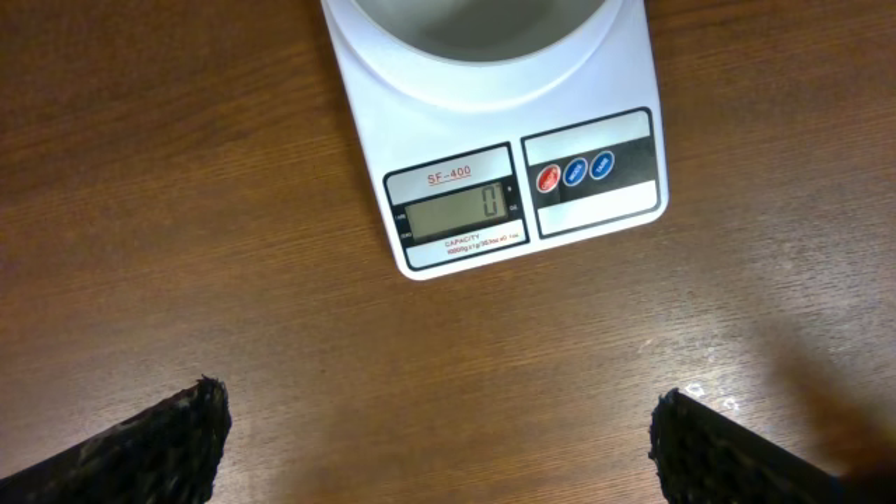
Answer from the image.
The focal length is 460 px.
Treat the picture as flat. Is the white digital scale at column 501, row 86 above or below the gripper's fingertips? Above.
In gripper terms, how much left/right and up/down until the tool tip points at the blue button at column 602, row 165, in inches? Right 3.2in; up 0.3in.
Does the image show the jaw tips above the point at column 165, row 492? Yes.
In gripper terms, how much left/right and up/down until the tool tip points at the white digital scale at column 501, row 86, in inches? Right 1.0in; up 1.9in.
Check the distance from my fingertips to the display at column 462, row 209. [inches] 6.2in.
